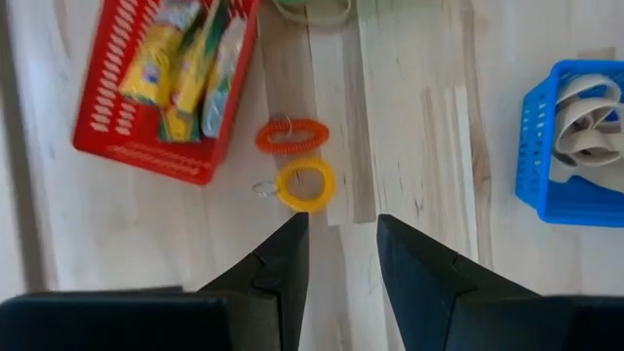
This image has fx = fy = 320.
Mirror this picture across its vertical midline: is the red basket at pixel (115, 133) now right or left of centre?
A: left
B: right
Answer: B
If you stood opposite the camera facing the lens, which side is the blue basket at pixel (572, 203) on, right or left?
A: right
B: left
Answer: B
Facing the lens head-on, would the blue basket at pixel (572, 203) be off to your right or left?
A: right
B: left
Answer: B
